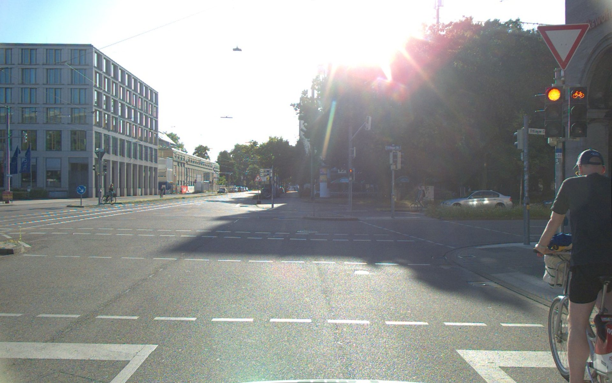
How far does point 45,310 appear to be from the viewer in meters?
6.45

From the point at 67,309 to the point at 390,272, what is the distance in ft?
19.2

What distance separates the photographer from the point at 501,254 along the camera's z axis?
41.1 feet

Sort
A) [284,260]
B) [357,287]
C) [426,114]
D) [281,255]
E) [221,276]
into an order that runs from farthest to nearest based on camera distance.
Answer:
[426,114] → [281,255] → [284,260] → [221,276] → [357,287]

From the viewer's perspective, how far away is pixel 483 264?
11103 millimetres

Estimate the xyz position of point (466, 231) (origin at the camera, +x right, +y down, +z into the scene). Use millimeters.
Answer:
(5744, 1535, 19043)

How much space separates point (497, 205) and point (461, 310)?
69.8 ft

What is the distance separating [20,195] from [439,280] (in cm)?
7094

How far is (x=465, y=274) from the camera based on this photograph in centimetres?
999

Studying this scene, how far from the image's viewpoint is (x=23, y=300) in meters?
7.07

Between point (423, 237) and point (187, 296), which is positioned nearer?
point (187, 296)

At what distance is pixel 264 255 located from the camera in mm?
12354

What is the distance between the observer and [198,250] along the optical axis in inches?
507

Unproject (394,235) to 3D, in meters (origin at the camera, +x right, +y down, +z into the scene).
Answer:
(2.89, 1.55, 17.76)

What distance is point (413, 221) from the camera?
23418 mm

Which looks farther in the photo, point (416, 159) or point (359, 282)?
point (416, 159)

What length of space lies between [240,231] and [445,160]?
29120mm

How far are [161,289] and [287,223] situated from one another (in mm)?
14213

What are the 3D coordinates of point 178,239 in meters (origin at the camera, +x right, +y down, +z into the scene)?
(-3.94, 1.45, 15.28)

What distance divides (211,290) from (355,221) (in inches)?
617

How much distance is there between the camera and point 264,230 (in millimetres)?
19010

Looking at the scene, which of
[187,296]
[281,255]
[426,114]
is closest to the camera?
[187,296]

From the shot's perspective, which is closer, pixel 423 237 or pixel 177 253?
pixel 177 253
